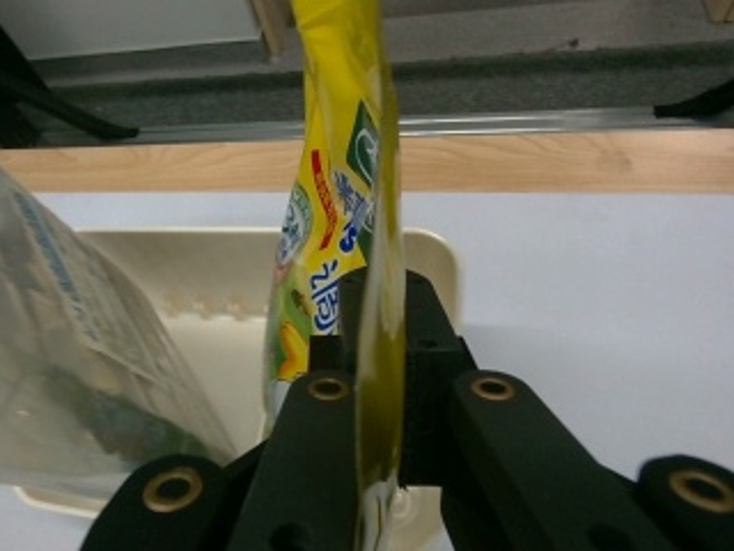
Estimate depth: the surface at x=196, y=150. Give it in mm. 452 mm
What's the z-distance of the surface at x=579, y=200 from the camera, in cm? 34.2 cm
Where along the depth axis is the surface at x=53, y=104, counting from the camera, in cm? 127.8 cm
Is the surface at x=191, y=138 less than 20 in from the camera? No
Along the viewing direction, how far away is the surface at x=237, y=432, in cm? 29.1 cm
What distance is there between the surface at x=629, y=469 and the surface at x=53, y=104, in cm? 151.4 cm
